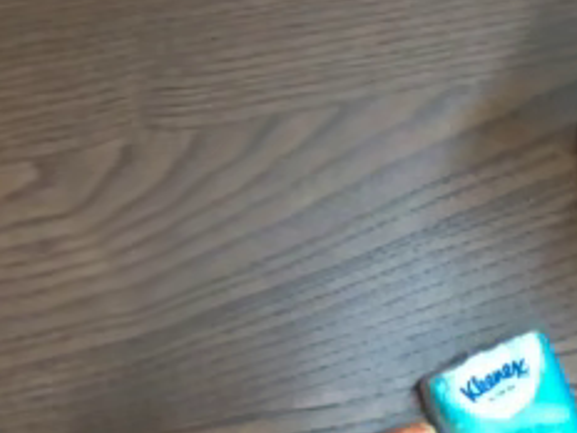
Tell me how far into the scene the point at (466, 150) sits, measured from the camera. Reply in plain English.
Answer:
About 0.348 m.
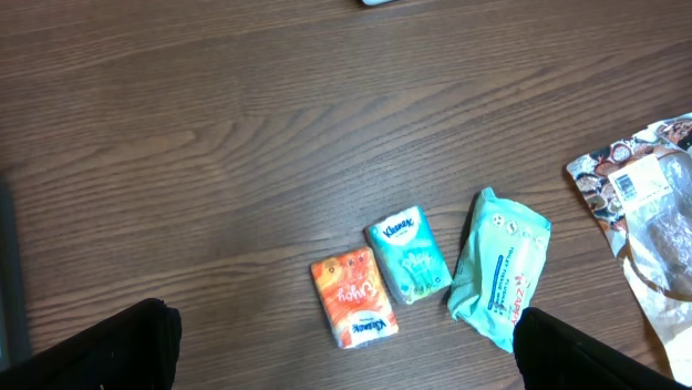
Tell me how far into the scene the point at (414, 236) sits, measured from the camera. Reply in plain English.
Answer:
About 0.303 m.
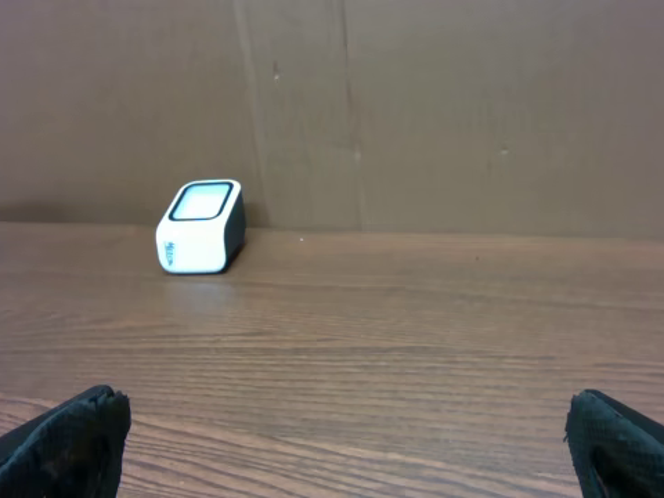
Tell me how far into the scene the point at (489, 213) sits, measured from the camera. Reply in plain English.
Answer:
About 0.588 m.
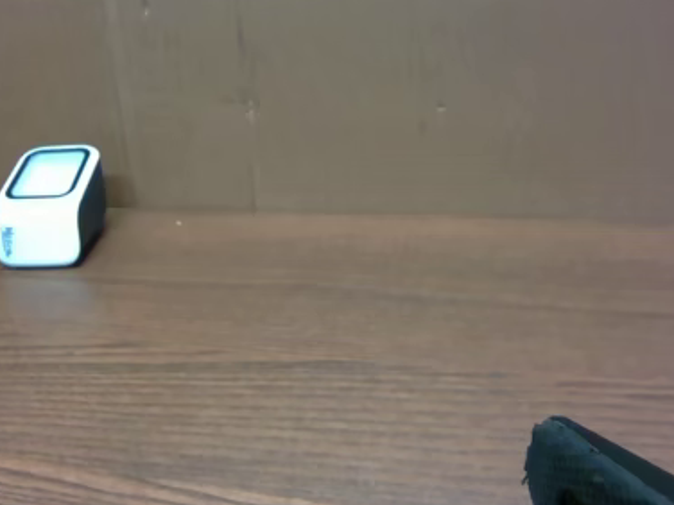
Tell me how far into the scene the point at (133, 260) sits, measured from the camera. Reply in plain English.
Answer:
About 0.546 m.
